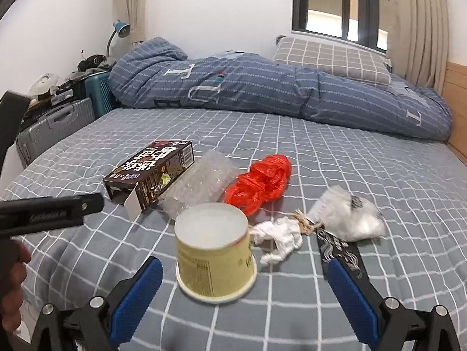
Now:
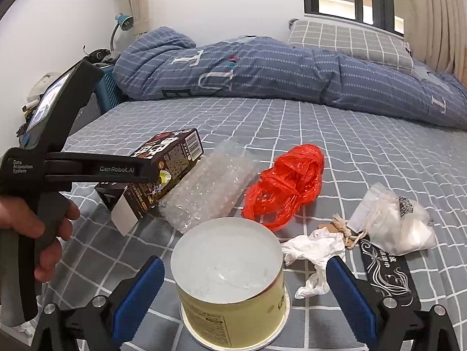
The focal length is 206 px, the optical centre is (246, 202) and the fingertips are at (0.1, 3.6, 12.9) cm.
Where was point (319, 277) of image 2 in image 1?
[279, 251]
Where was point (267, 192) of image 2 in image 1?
[242, 189]
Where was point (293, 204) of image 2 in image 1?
[259, 197]
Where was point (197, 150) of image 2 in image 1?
[190, 159]
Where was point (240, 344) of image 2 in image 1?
[219, 294]
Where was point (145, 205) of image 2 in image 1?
[148, 199]
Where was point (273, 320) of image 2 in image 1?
[243, 275]
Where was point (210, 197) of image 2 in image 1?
[198, 193]
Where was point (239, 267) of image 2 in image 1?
[216, 239]
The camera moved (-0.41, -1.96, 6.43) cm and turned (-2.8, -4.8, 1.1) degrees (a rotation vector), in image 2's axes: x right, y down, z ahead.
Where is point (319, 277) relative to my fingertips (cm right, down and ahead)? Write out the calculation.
In image 1: (279, 251)
Lens distortion: too large to triangulate
Estimated depth ≈ 14.2 cm
Right of the camera ≈ 5.6 cm
Down from the camera ≈ 5.7 cm
From the fingertips = (right, down, depth) - fingertips = (5.6, 5.7, 14.2) - (0.1, 3.6, 12.9) = (5.5, 2.1, 1.3) cm
Between the fingers? no
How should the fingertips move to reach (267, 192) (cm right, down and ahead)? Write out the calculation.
In image 1: (242, 189)
Lens distortion: small
Corrected for the turn = (242, 189) rotated by (2.8, 4.8, -1.1) degrees = (259, 179)
Disparity in y = 179 - 192 = -13 px
Pixels from centre = 179 - 202 = -23 px
Depth = (focal length × move down - pixels from centre × move ahead) / disparity = (206 × (-1.96) - (-23) × 6.43) / (-13) = (-403.76 - (-147.89)) / (-13) = -255.87 / (-13) = 19.7 cm
Right of the camera = (x - centre x) × depth / focal length = (267 - 246) × 19.7 / 206 = 2.0 cm
Down from the camera = (y - centre y) × depth / focal length = (192 - 202) × 19.7 / 206 = -1.0 cm
From the fingertips = (right, down, depth) - fingertips = (2.0, -1.0, 19.7) - (0.1, 3.6, 12.9) = (1.9, -4.6, 6.8) cm
Between the fingers? no
